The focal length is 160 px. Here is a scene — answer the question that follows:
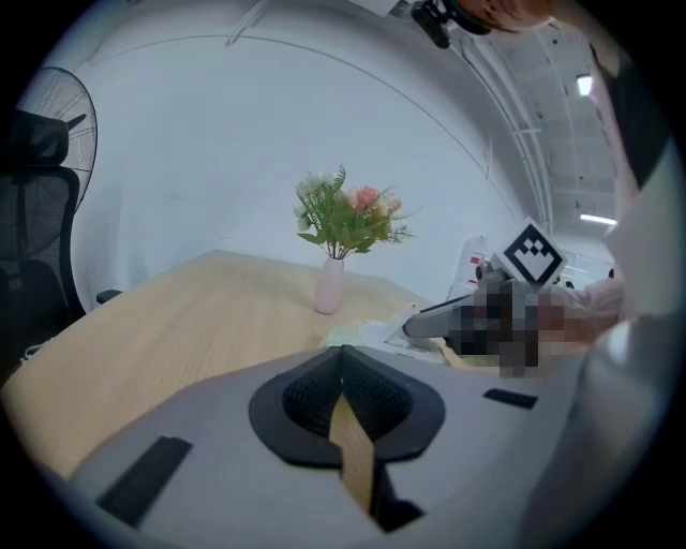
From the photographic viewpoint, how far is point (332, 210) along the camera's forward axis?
0.294 m

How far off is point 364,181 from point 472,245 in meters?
1.240

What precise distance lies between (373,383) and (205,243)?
894mm

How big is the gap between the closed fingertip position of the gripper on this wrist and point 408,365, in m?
0.042

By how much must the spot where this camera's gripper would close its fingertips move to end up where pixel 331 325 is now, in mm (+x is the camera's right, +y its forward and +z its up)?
(-28, 198, -53)

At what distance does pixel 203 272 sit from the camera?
1.210 ft

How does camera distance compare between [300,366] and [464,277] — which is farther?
[464,277]

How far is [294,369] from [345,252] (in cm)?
27.7

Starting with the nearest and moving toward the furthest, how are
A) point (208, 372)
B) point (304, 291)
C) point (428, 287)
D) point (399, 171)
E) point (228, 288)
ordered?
point (208, 372) → point (228, 288) → point (304, 291) → point (399, 171) → point (428, 287)

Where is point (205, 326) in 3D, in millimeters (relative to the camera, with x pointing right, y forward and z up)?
(-201, 190, -82)

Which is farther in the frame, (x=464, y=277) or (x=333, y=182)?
(x=464, y=277)

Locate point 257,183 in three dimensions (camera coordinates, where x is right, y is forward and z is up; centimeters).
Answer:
(-40.2, 66.8, 41.9)

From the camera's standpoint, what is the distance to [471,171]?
48.63 inches

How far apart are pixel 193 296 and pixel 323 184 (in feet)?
1.093

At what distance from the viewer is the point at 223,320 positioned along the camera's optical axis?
0.221 m

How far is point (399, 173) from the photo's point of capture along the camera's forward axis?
93.9 centimetres

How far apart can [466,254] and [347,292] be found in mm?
1452

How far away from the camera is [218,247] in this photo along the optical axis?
662 millimetres

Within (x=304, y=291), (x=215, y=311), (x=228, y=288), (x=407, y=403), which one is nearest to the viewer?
(x=407, y=403)

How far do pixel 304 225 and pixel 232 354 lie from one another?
0.276 m

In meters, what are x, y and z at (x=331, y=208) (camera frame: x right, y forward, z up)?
(-0.019, 0.294, 0.119)

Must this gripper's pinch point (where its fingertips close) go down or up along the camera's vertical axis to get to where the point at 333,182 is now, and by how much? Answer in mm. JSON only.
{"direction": "up", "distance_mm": 219}

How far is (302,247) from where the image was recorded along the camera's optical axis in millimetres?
821

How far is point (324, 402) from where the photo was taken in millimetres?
80

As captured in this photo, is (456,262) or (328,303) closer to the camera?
(328,303)

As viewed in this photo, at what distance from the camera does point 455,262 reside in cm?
137.9

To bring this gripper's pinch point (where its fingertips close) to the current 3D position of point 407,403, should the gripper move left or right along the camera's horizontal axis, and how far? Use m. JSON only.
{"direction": "right", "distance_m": 0.020}
